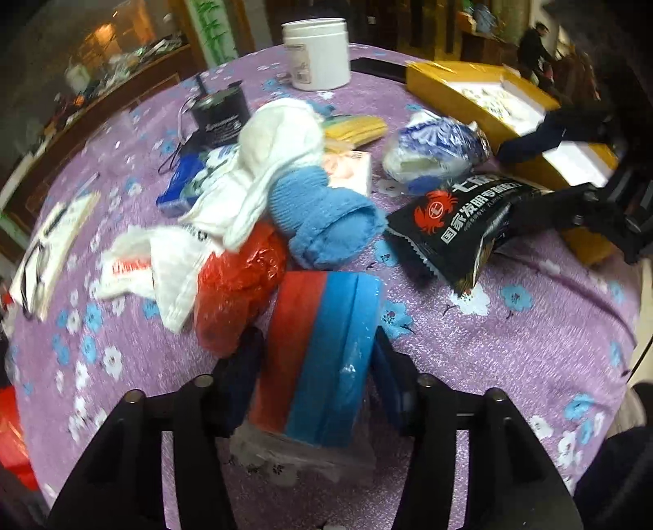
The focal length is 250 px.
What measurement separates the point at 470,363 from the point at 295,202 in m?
0.120

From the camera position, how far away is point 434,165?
137 millimetres

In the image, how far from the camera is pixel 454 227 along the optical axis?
108mm

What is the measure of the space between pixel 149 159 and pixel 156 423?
32.3cm

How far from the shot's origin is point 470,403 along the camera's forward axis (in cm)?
6.5

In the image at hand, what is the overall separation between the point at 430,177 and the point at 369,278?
0.085 m

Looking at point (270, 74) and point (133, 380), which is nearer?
point (133, 380)

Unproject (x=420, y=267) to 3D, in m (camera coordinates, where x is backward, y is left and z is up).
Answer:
(-0.141, -0.063, 0.000)

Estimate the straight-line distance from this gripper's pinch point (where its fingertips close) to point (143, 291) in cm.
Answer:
11.9

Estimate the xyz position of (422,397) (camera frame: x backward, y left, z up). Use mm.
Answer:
(-68, -35, -42)

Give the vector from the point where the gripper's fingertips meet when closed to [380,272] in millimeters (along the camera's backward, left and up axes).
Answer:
(-12, -39, 32)

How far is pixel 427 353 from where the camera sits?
4.54 inches

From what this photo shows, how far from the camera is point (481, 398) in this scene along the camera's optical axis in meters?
0.066

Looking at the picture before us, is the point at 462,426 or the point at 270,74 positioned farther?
the point at 270,74

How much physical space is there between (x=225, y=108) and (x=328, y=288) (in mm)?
206

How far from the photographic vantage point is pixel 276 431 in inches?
3.65

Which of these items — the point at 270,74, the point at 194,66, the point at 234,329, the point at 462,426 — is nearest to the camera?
the point at 462,426

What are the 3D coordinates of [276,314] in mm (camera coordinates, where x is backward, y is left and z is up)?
(-115, 17, -22)

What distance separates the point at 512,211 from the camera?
9.4cm

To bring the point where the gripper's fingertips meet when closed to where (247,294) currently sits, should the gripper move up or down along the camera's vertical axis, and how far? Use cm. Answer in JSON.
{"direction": "up", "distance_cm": 2.3}

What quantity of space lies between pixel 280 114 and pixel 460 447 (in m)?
0.198

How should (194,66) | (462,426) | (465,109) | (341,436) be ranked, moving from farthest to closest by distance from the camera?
(194,66), (465,109), (341,436), (462,426)

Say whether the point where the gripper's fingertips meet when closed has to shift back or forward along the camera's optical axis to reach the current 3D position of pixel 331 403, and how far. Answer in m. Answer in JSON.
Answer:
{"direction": "back", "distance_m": 0.041}

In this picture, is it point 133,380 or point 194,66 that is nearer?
point 133,380

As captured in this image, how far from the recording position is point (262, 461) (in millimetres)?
98

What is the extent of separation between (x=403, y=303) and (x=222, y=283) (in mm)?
94

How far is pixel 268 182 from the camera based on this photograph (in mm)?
102
